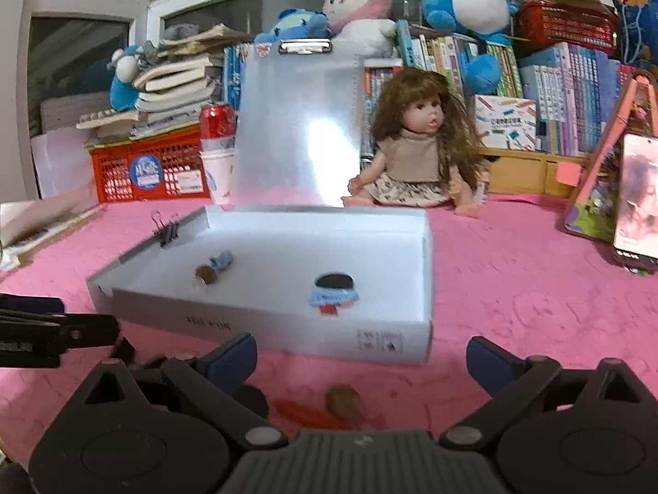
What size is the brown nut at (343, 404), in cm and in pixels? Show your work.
Physical size ≈ 2.0 cm
Edge pixels: (325, 406), (361, 403)
Apparent size = √((361 − 325)² + (406 − 403)²) = 36 px
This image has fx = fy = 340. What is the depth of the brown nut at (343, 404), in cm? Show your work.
Depth = focal length × physical size / apparent size = 340 × 2.0 / 36 = 18.9 cm
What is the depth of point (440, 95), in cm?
49.2
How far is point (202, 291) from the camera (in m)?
0.296
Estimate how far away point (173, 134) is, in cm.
58.9
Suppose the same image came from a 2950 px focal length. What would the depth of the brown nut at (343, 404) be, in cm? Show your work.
Depth = focal length × physical size / apparent size = 2950 × 2.0 / 36 = 163.9 cm
